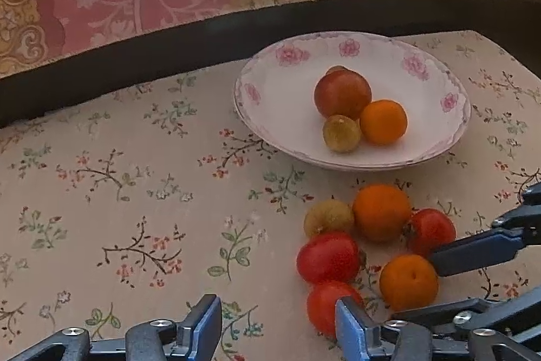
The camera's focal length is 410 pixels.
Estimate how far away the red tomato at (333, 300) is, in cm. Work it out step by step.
Actual size ~ 2.6 cm
Edge pixels: (313, 324), (348, 285)
Apparent size = sqrt((348 - 313)**2 + (324 - 285)**2) = 52 px
Depth = focal length * actual size / apparent size = 410 * 2.6 / 52 = 20.5 cm
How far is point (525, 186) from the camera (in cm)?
26.7
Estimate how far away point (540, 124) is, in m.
0.311
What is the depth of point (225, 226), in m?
0.252
